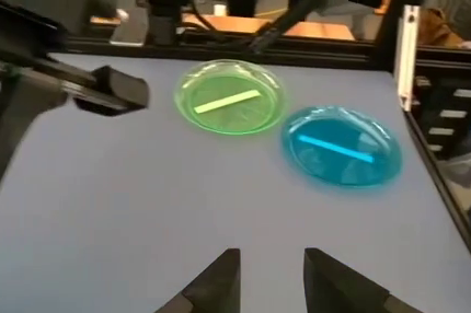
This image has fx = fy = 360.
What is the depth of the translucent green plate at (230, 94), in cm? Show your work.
Physical size ≈ 15.6 cm
Edge pixels: (175, 97), (284, 97)
Apparent size = 284 - 175 = 109 px
Distance from the camera = focal length × physical size / apparent size = 360 × 15.6 / 109 = 51.5 cm
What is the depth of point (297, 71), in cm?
58.7
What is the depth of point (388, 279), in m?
0.357
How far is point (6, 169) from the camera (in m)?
0.192
